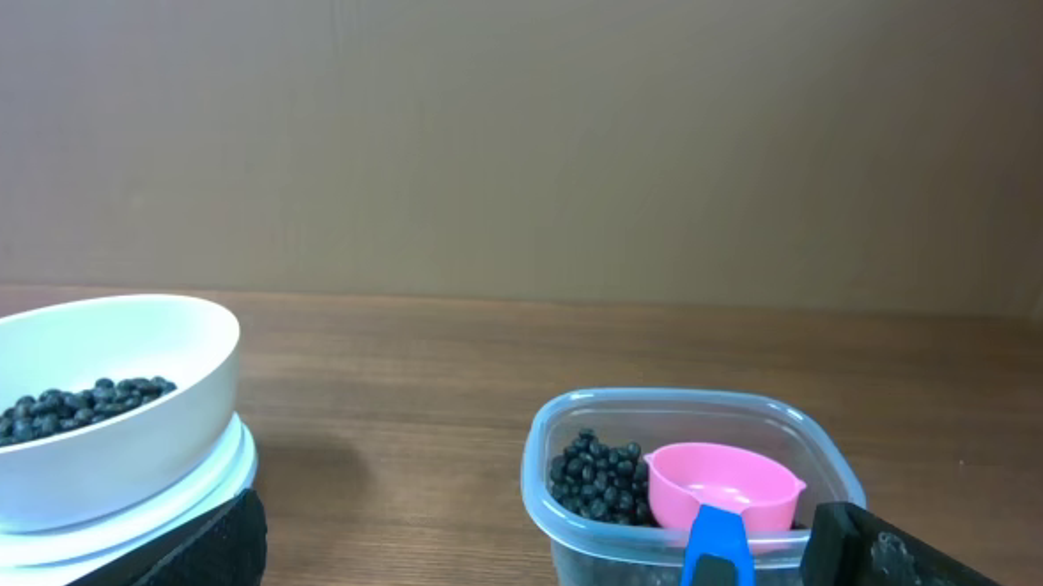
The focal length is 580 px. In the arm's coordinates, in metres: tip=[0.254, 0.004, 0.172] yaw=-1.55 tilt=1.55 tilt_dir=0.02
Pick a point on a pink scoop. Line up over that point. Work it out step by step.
Pink scoop: pixel (721, 477)
Going straight down, the gripper lands: below the picture
Offset right in the picture ≈ 0.102 m
Offset up in the picture ≈ 0.180 m
Picture right, in the arm's axes = (cos(yaw), sin(yaw)) = (cos(-1.55), sin(-1.55)) = (0.021, -1.000)
Picture up, in the arm's axes = (-sin(yaw), cos(yaw)) = (1.000, 0.021)
Move = offset right × picture right + offset up × picture up = 0.102 × (0.021, -1.000) + 0.180 × (1.000, 0.021) = (0.182, -0.098) m
New position = tip + move = (0.254, 0.004) + (0.182, -0.098) = (0.436, -0.094) m
Length of the move = √(0.182² + (-0.098)²) = 0.207 m
Already lined up (within 0.02 m)? 0.207 ≥ 0.02, so no
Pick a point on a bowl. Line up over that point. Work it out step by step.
Bowl: pixel (73, 477)
Going straight down, the gripper lands: below the picture
Offset right in the picture ≈ -0.208 m
Offset up in the picture ≈ 0.128 m
Picture right, in the arm's axes = (cos(yaw), sin(yaw)) = (cos(-1.55), sin(-1.55)) = (0.021, -1.000)
Picture up, in the arm's axes = (-sin(yaw), cos(yaw)) = (1.000, 0.021)
Move = offset right × picture right + offset up × picture up = -0.208 × (0.021, -1.000) + 0.128 × (1.000, 0.021) = (0.124, 0.211) m
New position = tip + move = (0.254, 0.004) + (0.124, 0.211) = (0.378, 0.215) m
Length of the move = √(0.124² + 0.211²) = 0.245 m
Already lined up (within 0.02 m)? 0.245 ≥ 0.02, so no
